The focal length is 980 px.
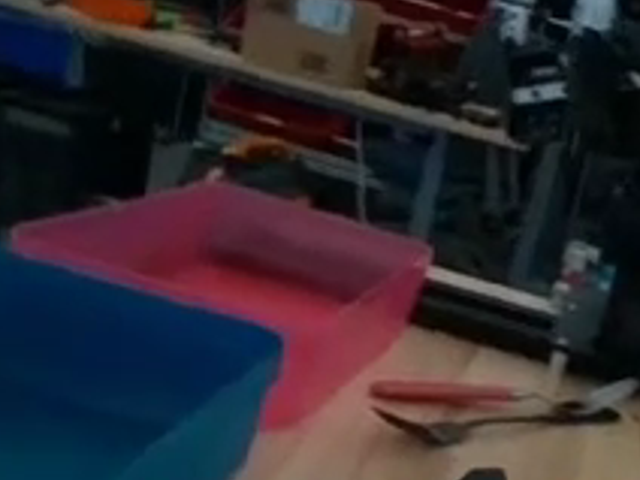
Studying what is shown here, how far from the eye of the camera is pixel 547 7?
2543mm

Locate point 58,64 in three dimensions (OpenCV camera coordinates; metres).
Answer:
(-0.747, -0.509, 3.223)

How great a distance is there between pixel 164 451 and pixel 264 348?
0.442ft

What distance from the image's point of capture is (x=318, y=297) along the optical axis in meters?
0.784

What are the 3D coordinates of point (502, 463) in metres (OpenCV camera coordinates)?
(0.106, 0.130, 0.555)

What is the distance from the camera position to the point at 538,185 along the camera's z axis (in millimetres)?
2700

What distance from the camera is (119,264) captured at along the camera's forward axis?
69.3cm

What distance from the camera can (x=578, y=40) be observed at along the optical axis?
0.577 m

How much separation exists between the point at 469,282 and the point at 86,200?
2.265 m

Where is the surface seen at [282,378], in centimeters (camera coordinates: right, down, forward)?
(-1.9, 7.4, 53.4)

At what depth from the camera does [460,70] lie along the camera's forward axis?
9.528 ft

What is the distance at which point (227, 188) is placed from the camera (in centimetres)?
80.1

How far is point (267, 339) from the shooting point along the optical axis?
1.668ft

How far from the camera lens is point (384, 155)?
3.601m

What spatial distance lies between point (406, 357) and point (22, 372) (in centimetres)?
25.7
